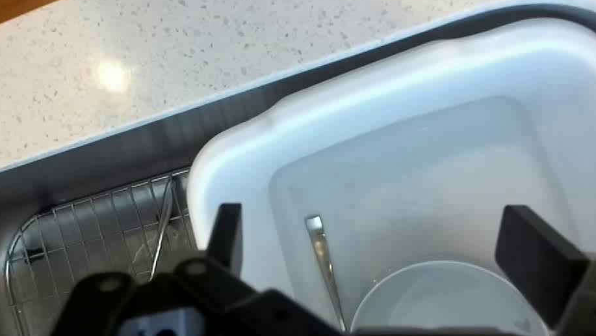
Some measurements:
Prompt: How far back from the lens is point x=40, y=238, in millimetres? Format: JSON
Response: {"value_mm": 593}

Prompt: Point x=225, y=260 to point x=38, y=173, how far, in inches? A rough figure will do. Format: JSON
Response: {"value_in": 14}

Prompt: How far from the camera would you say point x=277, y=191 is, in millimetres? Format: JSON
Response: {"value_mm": 502}

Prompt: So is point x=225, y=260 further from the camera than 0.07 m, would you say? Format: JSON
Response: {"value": true}

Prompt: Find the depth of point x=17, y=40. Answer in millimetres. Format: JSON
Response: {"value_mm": 344}

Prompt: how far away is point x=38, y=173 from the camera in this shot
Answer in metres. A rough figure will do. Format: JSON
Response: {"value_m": 0.40}

